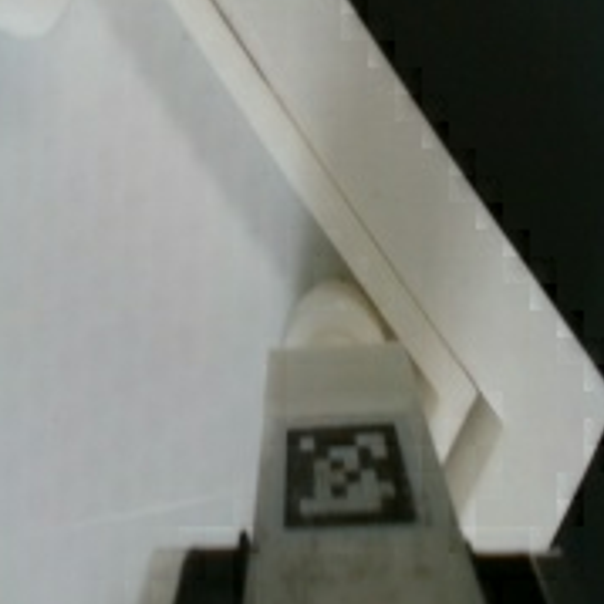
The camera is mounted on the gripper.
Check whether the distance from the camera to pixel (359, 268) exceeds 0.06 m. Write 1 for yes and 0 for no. 1
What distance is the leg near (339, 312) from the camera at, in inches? ~5.6 in
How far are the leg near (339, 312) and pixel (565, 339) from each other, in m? ~0.056 m
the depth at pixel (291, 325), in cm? ~15.0 cm
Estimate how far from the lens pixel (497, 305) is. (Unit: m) ~0.128 m
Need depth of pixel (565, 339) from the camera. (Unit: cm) ~12.8 cm
